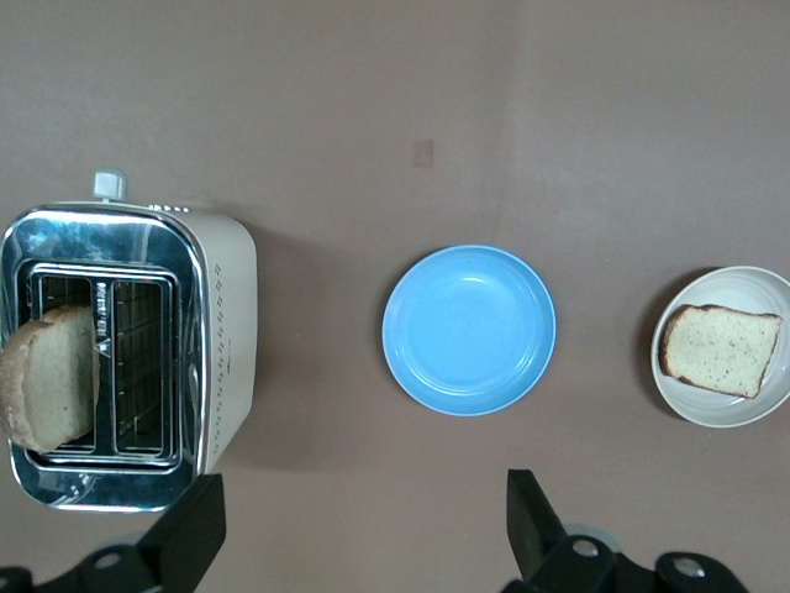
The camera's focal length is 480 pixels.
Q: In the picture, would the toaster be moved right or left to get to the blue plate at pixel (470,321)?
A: Right.
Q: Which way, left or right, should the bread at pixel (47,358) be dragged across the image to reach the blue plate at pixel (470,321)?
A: Right.
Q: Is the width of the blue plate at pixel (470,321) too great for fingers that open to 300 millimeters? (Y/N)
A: N.
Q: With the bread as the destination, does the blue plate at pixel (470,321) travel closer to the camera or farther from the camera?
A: Closer.
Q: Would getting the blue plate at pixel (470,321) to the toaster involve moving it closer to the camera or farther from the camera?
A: Closer.
